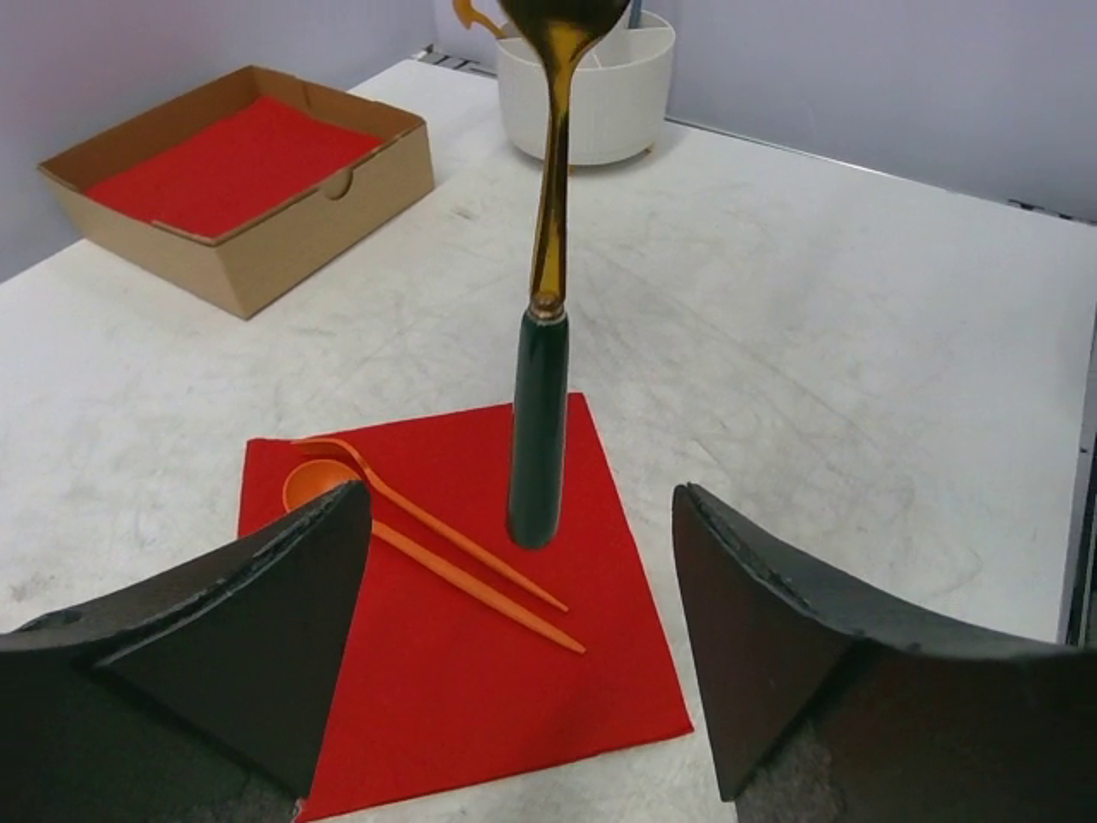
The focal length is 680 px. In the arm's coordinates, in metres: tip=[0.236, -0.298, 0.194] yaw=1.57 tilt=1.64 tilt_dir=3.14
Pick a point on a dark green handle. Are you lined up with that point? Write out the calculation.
Dark green handle: pixel (542, 342)
Spot straight below the gripper: (540, 754)
Error right in the image ≈ 0.004 m
Error up in the image ≈ 0.030 m
Image right, in the arm's axes = (cos(yaw), sin(yaw)) = (cos(1.57), sin(1.57)) = (0.001, 1.000)
Image up, in the arm's axes = (-sin(yaw), cos(yaw)) = (-1.000, 0.001)
Move = error right × image right + error up × image up = 0.004 × (0.001, 1.000) + 0.030 × (-1.000, 0.001) = (-0.030, 0.004) m
New position = tip + move = (0.236, -0.298) + (-0.030, 0.004) = (0.206, -0.294) m
Distance to move = √((-0.030)² + 0.004²) = 0.030 m
Lined up (within 0.02 m)? 0.030 ≥ 0.02, so no
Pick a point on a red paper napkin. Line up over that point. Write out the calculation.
Red paper napkin: pixel (455, 698)
Spot straight below the gripper: (540, 754)
Error right in the image ≈ -0.037 m
Error up in the image ≈ 0.023 m
Image right, in the arm's axes = (cos(yaw), sin(yaw)) = (cos(1.57), sin(1.57)) = (0.001, 1.000)
Image up, in the arm's axes = (-sin(yaw), cos(yaw)) = (-1.000, 0.001)
Move = error right × image right + error up × image up = -0.037 × (0.001, 1.000) + 0.023 × (-1.000, 0.001) = (-0.023, -0.037) m
New position = tip + move = (0.236, -0.298) + (-0.023, -0.037) = (0.213, -0.335) m
Distance to move = √((-0.023)² + (-0.037)²) = 0.044 m
Lined up before moving (within 0.02 m)? 0.044 ≥ 0.02, so no
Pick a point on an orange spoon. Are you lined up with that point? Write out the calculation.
Orange spoon: pixel (299, 480)
Spot straight below the gripper: (540, 754)
Error right in the image ≈ -0.128 m
Error up in the image ≈ 0.127 m
Image right, in the arm's axes = (cos(yaw), sin(yaw)) = (cos(1.57), sin(1.57)) = (0.001, 1.000)
Image up, in the arm's axes = (-sin(yaw), cos(yaw)) = (-1.000, 0.001)
Move = error right × image right + error up × image up = -0.128 × (0.001, 1.000) + 0.127 × (-1.000, 0.001) = (-0.127, -0.128) m
New position = tip + move = (0.236, -0.298) + (-0.127, -0.128) = (0.109, -0.426) m
Distance to move = √((-0.127)² + (-0.128)²) = 0.180 m
Lined up (within 0.02 m)? 0.180 ≥ 0.02, so no
